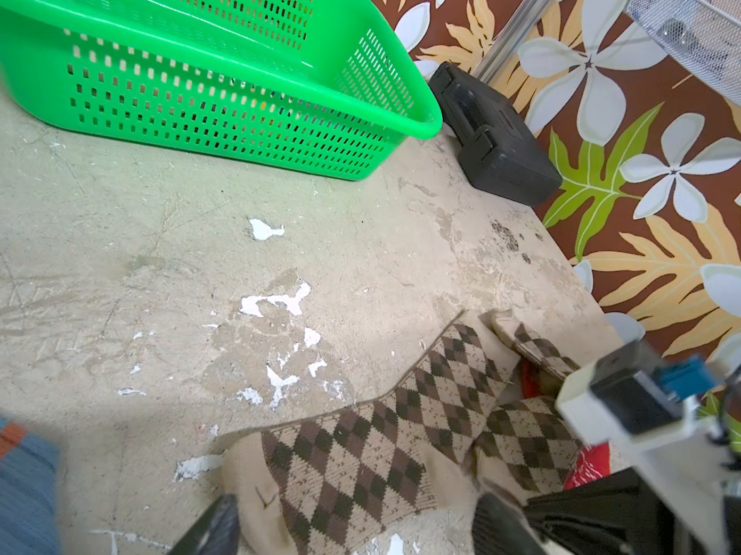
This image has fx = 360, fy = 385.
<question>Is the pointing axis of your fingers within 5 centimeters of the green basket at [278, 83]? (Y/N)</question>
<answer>N.</answer>
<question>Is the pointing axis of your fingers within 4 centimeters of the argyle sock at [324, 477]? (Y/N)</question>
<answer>N.</answer>
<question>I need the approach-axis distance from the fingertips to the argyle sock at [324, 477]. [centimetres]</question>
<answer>9.1</answer>
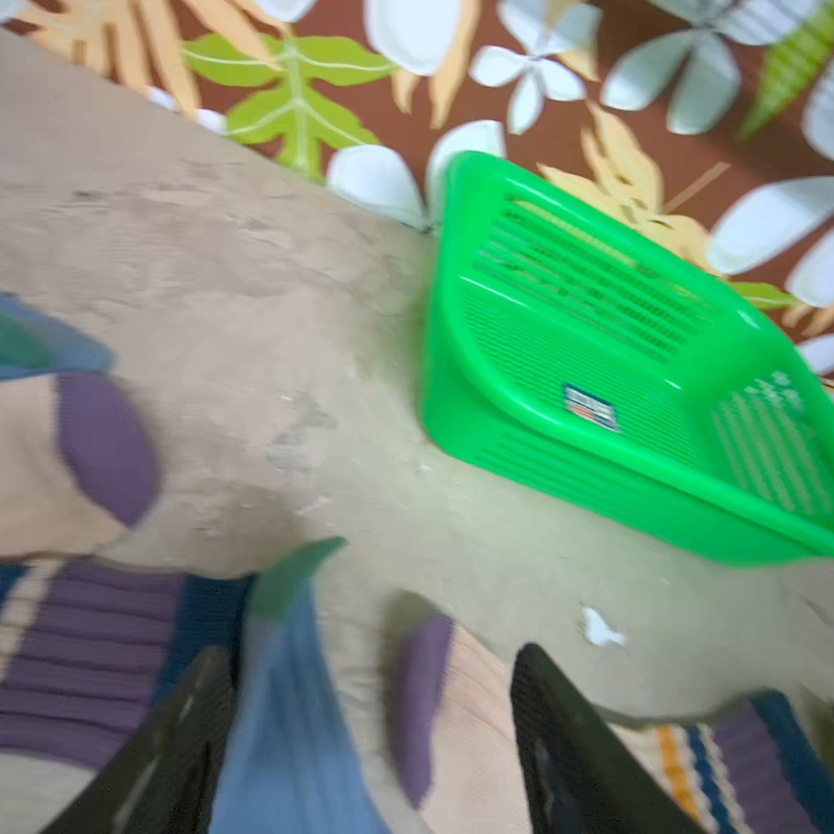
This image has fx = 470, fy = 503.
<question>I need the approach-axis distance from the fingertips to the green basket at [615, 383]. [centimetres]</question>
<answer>34.8</answer>
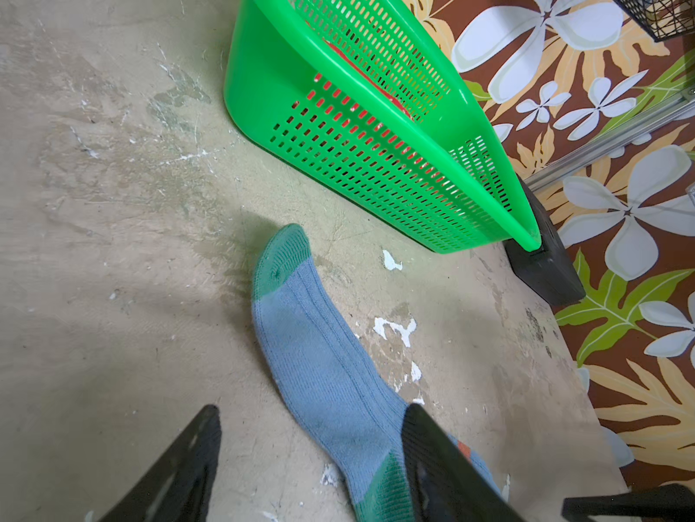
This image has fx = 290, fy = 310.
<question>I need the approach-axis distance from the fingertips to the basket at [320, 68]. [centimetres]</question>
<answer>10.9</answer>
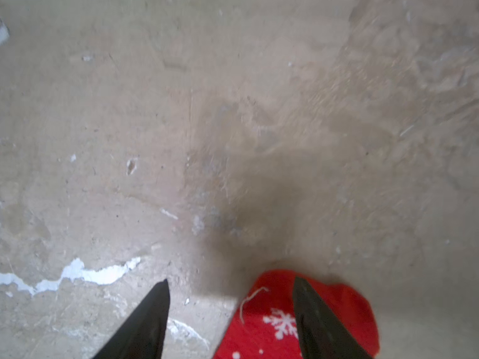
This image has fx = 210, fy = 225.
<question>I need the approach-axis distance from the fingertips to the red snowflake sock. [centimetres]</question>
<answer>0.9</answer>
